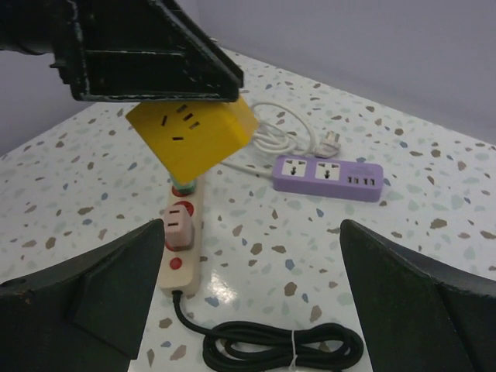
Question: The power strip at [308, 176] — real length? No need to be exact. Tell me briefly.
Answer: Taking its longest dimension, the power strip at [308, 176] measures about 156 millimeters.

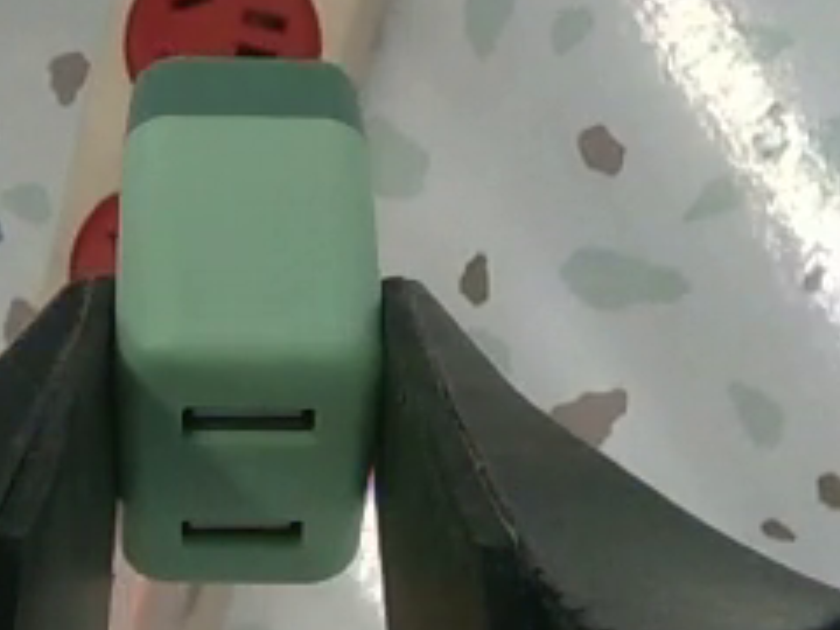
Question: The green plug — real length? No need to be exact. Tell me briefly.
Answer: Taking its longest dimension, the green plug measures about 55 millimeters.

